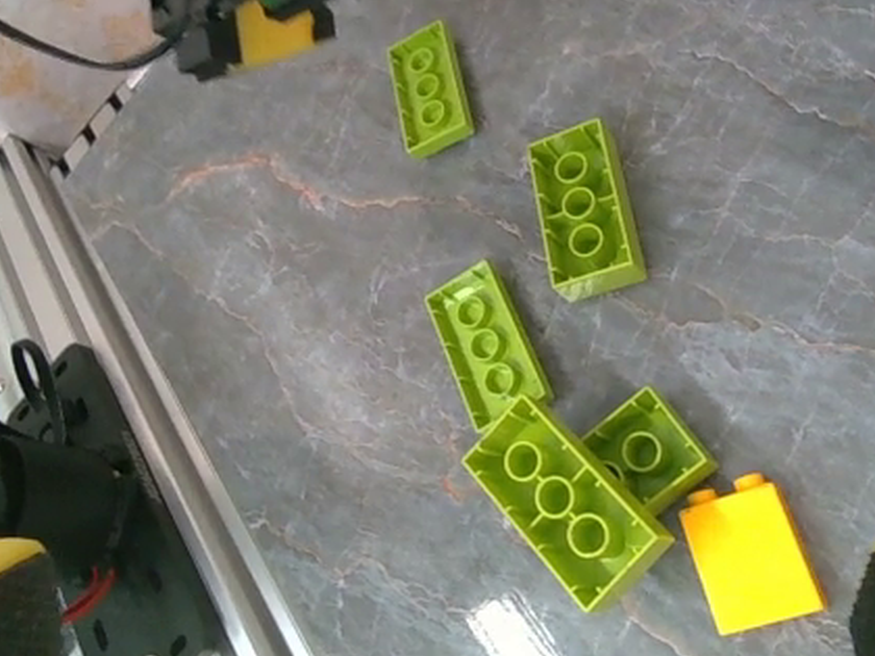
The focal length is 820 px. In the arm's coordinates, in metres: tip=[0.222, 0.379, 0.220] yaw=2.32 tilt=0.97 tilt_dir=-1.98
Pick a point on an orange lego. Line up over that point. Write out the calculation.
Orange lego: at (742, 538)
Going straight down, the gripper lands at: (767, 603)
Error right in the image ≈ -0.004 m
Error up in the image ≈ 0.019 m
Image right, in the arm's axes = (cos(yaw), sin(yaw)) = (cos(2.32), sin(2.32)) = (-0.681, 0.732)
Image up, in the arm's axes = (-sin(yaw), cos(yaw)) = (-0.732, -0.681)
Move = error right · image right + error up · image up = -0.004 · (-0.681, 0.732) + 0.019 · (-0.732, -0.681) = (-0.011, -0.016) m
Target = tip + move = (0.222, 0.379) + (-0.011, -0.016) = (0.211, 0.363) m
Distance to move = √((-0.011)² + (-0.016)²) = 0.019 m
Lined up before moving (within 0.02 m)? 0.019 < 0.02, so yes
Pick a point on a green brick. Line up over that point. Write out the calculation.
Green brick: at (571, 509)
Going straight down, the gripper lands at: (767, 603)
Error right in the image ≈ -0.049 m
Error up in the image ≈ 0.028 m
Image right, in the arm's axes = (cos(yaw), sin(yaw)) = (cos(2.32), sin(2.32)) = (-0.681, 0.732)
Image up, in the arm's axes = (-sin(yaw), cos(yaw)) = (-0.732, -0.681)
Move = error right · image right + error up · image up = -0.049 · (-0.681, 0.732) + 0.028 · (-0.732, -0.681) = (0.013, -0.055) m
Target = tip + move = (0.222, 0.379) + (0.013, -0.055) = (0.235, 0.324) m
Distance to move = √(0.013² + (-0.055)²) = 0.057 m
Lined up before moving (within 0.02 m)? 0.057 ≥ 0.02, so no
